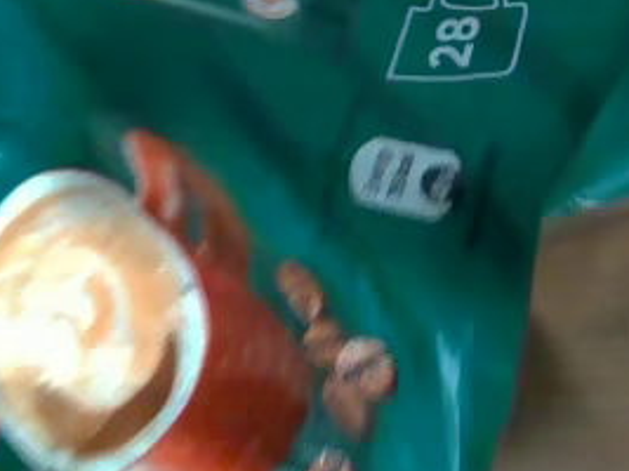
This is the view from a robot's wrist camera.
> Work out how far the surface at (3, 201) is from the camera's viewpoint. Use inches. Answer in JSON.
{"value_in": 5.3}
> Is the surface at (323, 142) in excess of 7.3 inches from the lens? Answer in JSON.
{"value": false}
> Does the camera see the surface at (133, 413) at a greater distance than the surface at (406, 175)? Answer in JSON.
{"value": true}
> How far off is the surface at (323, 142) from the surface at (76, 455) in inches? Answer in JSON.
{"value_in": 3.1}
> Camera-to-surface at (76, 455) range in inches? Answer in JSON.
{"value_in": 5.5}
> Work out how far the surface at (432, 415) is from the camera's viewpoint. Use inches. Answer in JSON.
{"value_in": 4.3}
